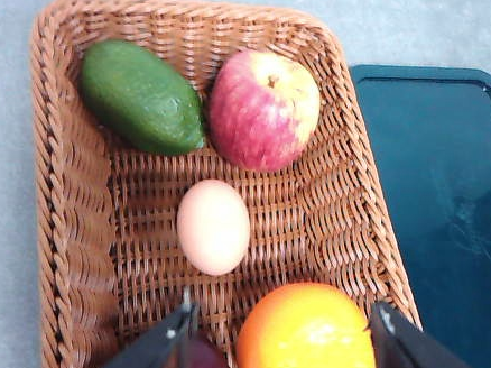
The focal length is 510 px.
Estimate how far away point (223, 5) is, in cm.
34.1
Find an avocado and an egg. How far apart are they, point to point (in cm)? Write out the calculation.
Avocado: pixel (133, 90), depth: about 29.6 cm
Egg: pixel (213, 219), depth: about 29.6 cm
Difference across the image: about 8.8 cm
Depth difference = 29.6 - 29.6 = 0.0 cm
Total distance = sqrt(difference across the image^2 + depth difference^2) = sqrt(8.8^2 + 0.0^2) = 8.8 cm
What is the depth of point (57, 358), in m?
0.236
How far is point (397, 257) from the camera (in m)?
0.310
